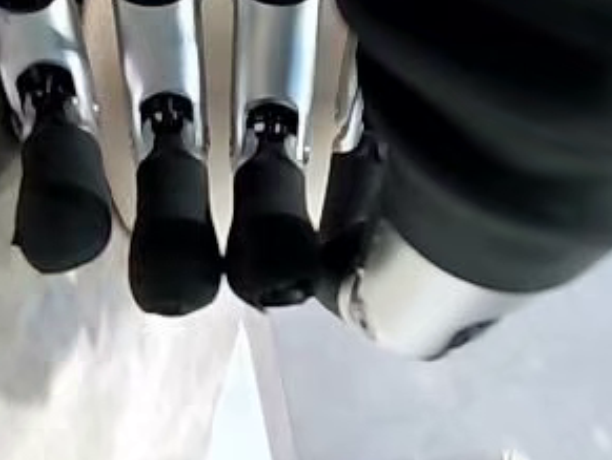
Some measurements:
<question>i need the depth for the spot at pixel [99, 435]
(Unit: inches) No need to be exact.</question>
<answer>6 in</answer>
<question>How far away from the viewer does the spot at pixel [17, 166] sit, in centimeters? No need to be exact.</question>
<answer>13 cm</answer>
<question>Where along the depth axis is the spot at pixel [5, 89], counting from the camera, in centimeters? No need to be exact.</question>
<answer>12 cm</answer>
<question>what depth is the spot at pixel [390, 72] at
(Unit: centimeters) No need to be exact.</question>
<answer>7 cm</answer>
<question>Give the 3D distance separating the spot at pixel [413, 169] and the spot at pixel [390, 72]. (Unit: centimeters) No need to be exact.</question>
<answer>1 cm</answer>
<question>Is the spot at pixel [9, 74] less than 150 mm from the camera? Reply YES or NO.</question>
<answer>YES</answer>
